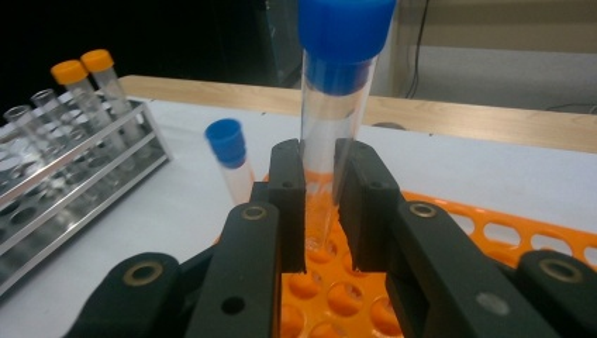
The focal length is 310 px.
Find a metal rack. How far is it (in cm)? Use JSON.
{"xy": [52, 200], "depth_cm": 25.1}
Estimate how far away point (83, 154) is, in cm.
27.1
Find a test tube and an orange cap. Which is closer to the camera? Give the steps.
Test tube: at (224, 137), depth ≈ 13.4 cm
Orange cap: at (69, 72), depth ≈ 24.1 cm
Compare the depths: 13.4 < 24.1
Closer: test tube
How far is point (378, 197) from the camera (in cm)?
7.8
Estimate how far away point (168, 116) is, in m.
0.42
